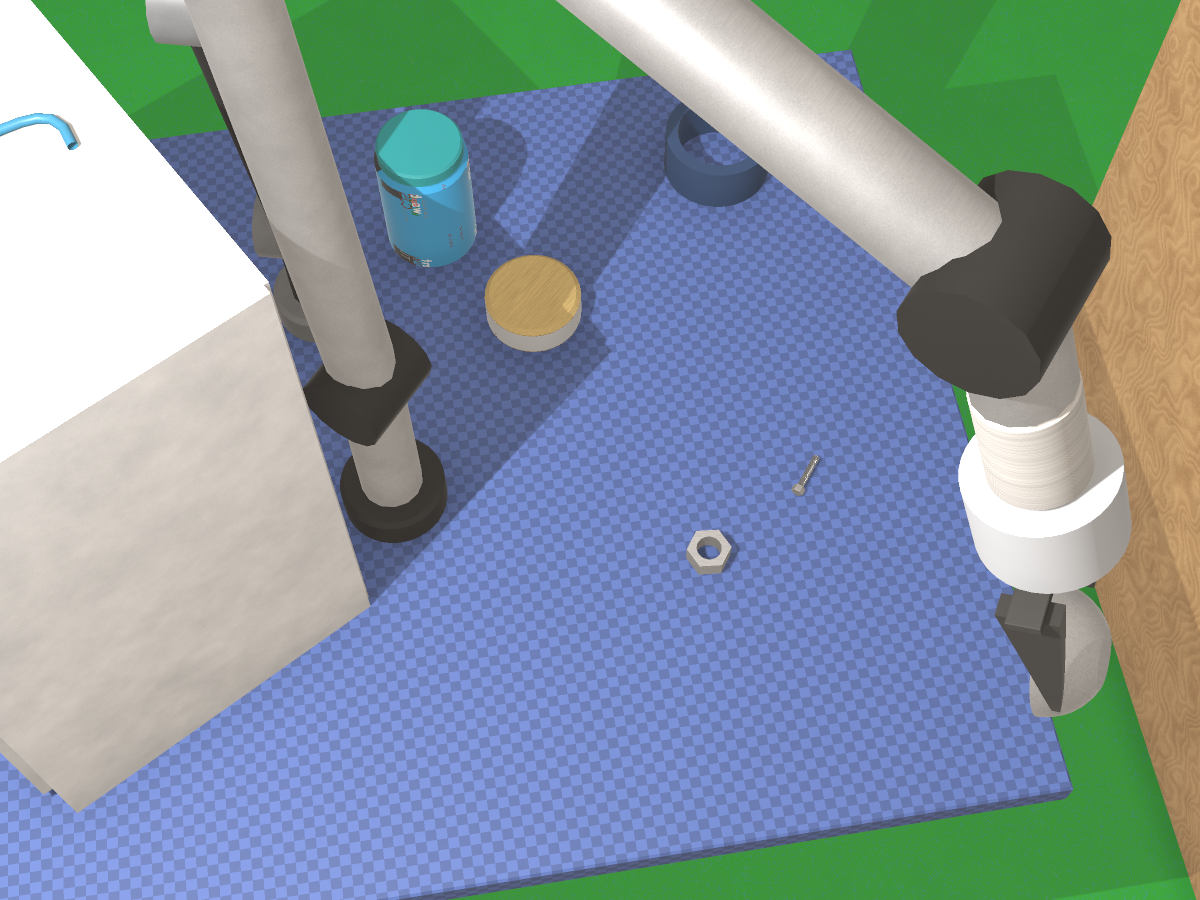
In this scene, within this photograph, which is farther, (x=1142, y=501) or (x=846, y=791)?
(x=1142, y=501)

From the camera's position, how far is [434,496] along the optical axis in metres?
1.383

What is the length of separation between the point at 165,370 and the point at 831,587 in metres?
0.635

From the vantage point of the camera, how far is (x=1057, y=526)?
2.647 feet

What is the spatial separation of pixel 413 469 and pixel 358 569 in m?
0.095

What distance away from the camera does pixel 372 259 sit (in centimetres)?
153.5

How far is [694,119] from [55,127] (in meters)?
0.709

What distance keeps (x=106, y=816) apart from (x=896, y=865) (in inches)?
40.85

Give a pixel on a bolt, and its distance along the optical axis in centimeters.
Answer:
(805, 476), 142.2 centimeters

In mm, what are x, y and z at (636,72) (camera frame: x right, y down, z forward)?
(56, -577, 2563)

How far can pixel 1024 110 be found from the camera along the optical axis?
99.48 inches

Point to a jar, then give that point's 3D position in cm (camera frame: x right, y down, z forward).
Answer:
[425, 187], at (-14.8, -22.3, 142.5)

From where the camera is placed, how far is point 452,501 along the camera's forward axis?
142.0 centimetres

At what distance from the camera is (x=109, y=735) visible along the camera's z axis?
1.235m

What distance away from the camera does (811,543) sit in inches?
55.16

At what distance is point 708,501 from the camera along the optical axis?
1.419 m

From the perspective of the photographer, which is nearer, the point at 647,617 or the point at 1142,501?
the point at 647,617

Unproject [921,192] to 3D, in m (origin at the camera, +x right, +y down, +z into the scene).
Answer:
(0.133, -0.106, 0.692)

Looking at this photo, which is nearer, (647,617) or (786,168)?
(786,168)
